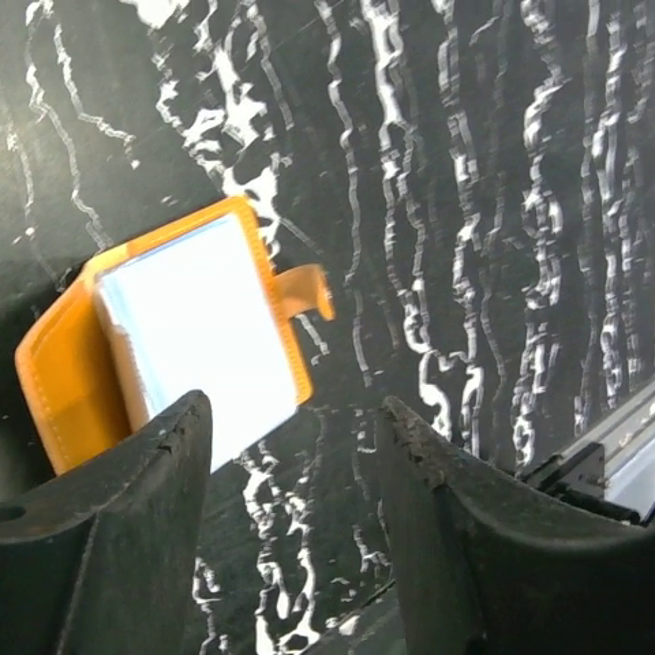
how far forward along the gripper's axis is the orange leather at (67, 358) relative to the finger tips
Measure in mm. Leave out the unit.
45

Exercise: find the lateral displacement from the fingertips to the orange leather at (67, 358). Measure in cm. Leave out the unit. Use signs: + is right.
-8.1

